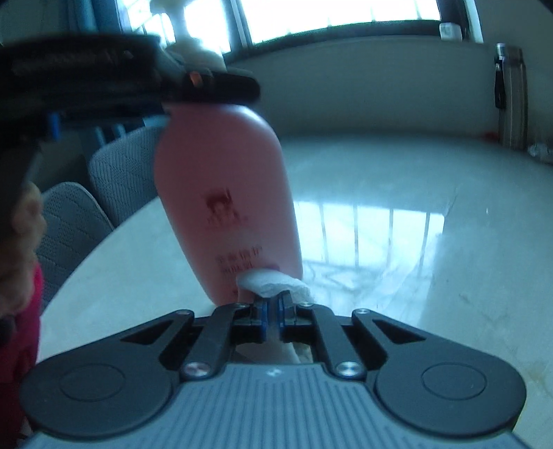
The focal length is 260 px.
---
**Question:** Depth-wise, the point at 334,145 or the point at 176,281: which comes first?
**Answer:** The point at 176,281 is closer.

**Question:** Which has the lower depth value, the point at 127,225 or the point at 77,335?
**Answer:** That's the point at 77,335.

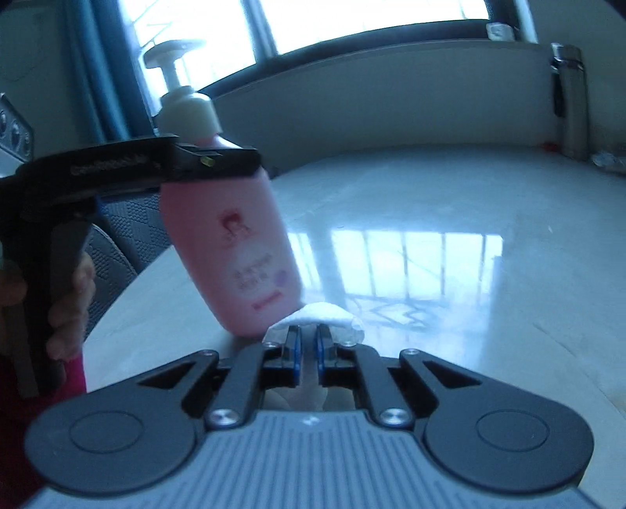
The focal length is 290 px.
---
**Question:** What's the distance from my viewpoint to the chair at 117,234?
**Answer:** The depth is 65.5 cm.

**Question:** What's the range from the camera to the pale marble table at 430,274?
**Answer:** Looks like 31.6 cm.

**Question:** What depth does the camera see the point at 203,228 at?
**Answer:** It's about 18.7 cm away.

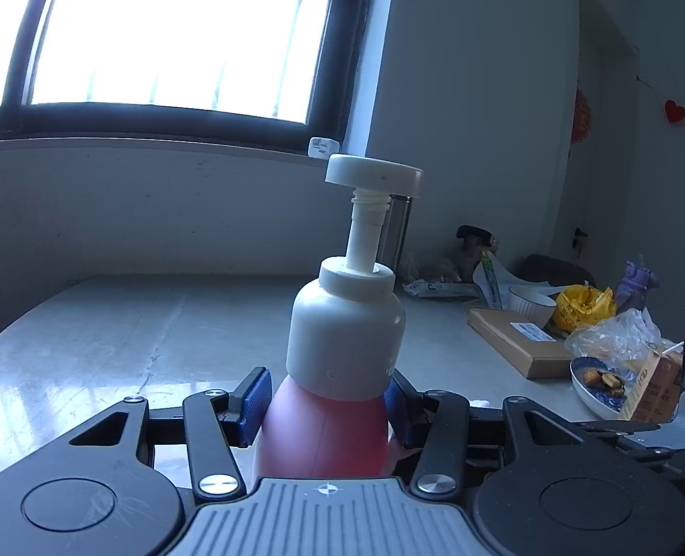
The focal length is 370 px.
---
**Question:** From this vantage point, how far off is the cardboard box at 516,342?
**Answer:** Somewhere near 55.1 cm.

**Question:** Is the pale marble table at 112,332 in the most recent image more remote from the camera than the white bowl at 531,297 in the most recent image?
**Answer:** no

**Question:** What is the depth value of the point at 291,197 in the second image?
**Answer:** Somewhere near 61.7 cm.

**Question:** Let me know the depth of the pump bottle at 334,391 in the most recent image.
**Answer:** Estimated at 11.0 cm.

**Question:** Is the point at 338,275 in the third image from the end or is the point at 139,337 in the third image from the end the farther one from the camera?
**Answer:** The point at 338,275 in the third image from the end is deeper.

